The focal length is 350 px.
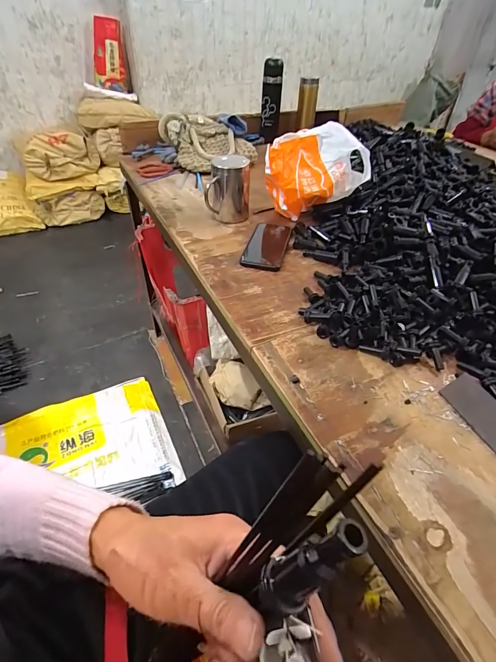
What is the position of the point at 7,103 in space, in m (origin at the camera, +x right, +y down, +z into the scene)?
(-1.416, -1.338, 1.993)

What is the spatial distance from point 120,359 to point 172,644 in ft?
3.895

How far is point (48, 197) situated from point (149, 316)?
1.102 metres

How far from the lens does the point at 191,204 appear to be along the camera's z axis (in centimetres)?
79.9

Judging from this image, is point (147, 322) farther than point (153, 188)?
Yes

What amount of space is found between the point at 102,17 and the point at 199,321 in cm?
201.3

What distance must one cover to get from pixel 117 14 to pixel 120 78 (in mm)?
473

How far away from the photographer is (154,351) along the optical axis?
144.3 cm

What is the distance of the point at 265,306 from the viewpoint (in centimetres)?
54.3

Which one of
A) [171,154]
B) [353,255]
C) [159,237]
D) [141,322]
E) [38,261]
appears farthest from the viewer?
[38,261]

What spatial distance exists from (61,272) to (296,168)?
1494 millimetres

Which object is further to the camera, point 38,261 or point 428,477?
point 38,261

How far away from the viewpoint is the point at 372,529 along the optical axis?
33.1 cm

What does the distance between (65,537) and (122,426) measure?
989 mm

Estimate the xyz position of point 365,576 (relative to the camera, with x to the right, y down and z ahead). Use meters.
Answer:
(0.282, 0.591, 0.882)

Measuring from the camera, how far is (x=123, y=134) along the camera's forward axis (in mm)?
1011

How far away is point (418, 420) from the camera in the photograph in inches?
16.04

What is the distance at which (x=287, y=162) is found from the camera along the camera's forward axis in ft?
2.158

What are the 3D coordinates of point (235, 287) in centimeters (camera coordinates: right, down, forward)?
(-2.1, -7.4, 58.3)

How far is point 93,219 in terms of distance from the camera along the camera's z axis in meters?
2.146

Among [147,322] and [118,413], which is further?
[147,322]

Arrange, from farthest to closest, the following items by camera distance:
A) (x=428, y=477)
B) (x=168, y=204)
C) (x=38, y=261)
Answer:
(x=38, y=261) → (x=168, y=204) → (x=428, y=477)

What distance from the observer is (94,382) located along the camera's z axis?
1308mm
